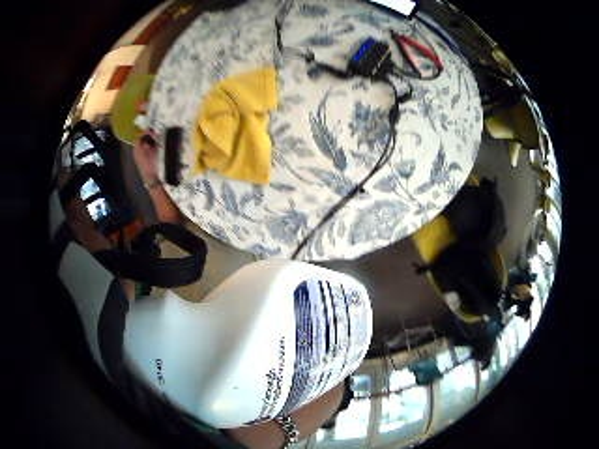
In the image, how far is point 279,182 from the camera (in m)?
0.233

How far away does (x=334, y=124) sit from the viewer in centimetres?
18.6

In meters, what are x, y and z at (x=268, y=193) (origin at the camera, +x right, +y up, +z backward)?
(-0.062, 0.040, -0.244)

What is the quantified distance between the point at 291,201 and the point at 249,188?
0.079 m

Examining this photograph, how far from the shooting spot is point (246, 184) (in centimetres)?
24.1

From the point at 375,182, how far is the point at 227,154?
0.238 meters

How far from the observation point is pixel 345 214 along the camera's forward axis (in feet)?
0.787

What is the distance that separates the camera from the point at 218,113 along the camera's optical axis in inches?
6.59

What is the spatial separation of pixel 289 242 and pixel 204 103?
294 mm

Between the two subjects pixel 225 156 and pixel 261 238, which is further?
pixel 261 238

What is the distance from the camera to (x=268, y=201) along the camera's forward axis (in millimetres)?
249

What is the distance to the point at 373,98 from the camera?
0.159 m

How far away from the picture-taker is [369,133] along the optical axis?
0.184 metres

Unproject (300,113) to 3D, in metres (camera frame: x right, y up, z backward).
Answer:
(-0.005, 0.157, -0.184)

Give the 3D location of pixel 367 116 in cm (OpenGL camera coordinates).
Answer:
(9.7, 15.1, -17.4)

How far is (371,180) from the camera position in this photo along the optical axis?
0.693 feet

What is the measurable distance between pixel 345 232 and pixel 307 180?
0.382 ft

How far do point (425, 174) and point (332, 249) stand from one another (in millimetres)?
224

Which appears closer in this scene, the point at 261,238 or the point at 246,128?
the point at 246,128

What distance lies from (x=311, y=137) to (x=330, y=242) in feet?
0.614

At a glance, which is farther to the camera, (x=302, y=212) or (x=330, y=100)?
(x=302, y=212)
